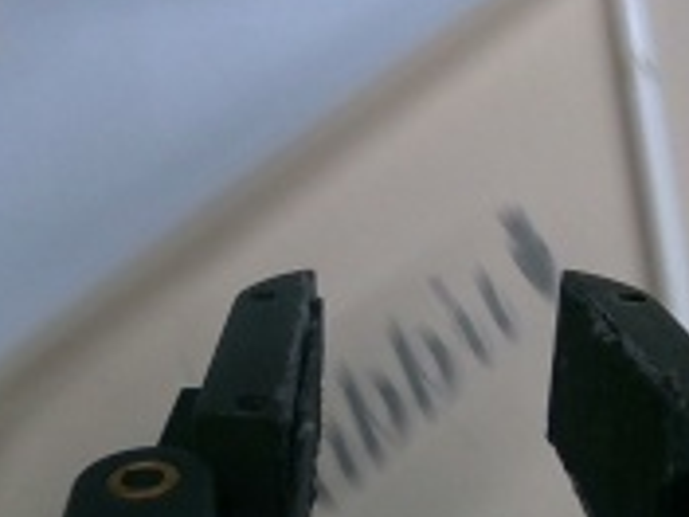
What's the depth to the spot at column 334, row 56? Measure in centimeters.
19.8 centimeters
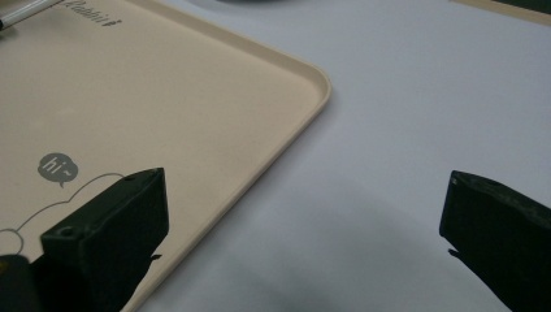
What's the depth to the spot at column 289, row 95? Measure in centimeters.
22.8 centimeters
